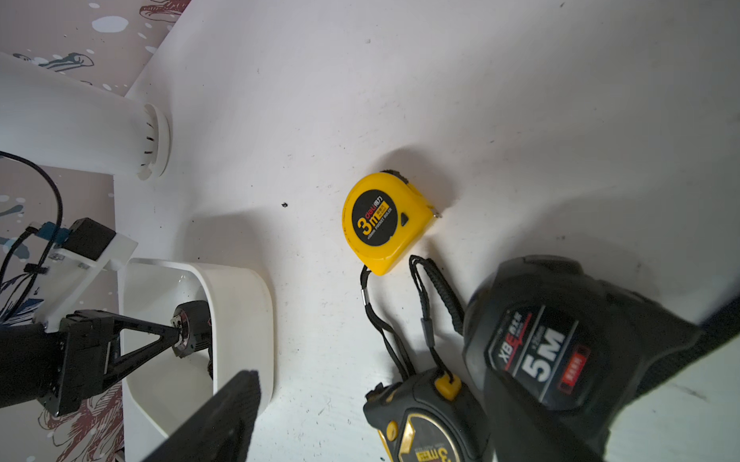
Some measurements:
Between the point at (x=320, y=257) and the point at (x=476, y=210), the one that comes first in depth is the point at (x=476, y=210).
In this photo, of the point at (x=616, y=51) and the point at (x=224, y=39), the more distant one is the point at (x=224, y=39).
Of the point at (x=145, y=310) and the point at (x=615, y=163), the one sitting further away is the point at (x=145, y=310).
The point at (x=352, y=384) sits 22 centimeters from the camera.
The 3D distance between the point at (x=615, y=163) and the point at (x=145, y=310) comes to 48 centimeters.
